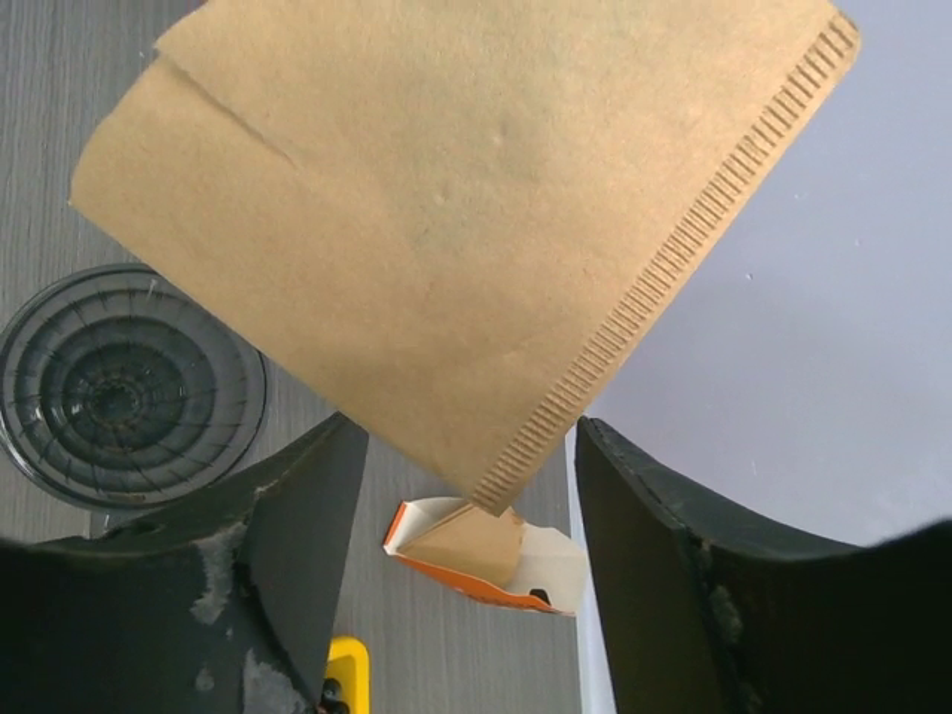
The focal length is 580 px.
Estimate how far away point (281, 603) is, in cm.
8.7
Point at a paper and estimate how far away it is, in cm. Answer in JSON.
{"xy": [546, 580], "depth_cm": 52.8}
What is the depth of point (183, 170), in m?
0.114
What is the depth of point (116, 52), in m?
0.446
